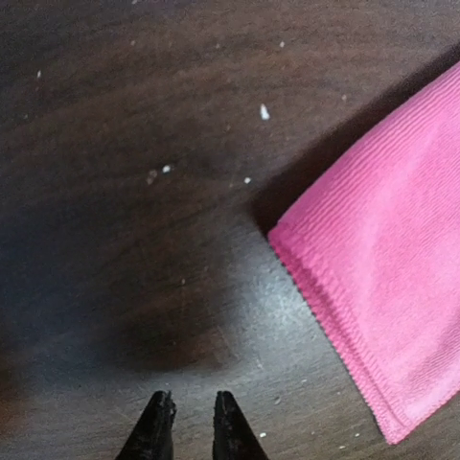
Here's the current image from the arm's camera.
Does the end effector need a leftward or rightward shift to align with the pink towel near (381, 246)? Right, judging by the image.
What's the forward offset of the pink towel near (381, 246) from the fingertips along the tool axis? 2.2 centimetres more.
